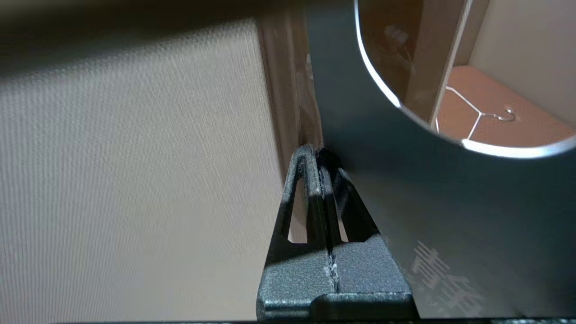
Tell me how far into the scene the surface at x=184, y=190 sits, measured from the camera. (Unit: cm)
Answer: 15.6
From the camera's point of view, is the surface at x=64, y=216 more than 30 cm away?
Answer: no
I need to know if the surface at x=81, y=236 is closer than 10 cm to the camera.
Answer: no
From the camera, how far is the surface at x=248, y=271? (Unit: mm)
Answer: 230
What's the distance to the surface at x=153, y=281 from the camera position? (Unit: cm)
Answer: 20.0
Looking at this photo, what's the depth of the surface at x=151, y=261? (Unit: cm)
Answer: 18.6
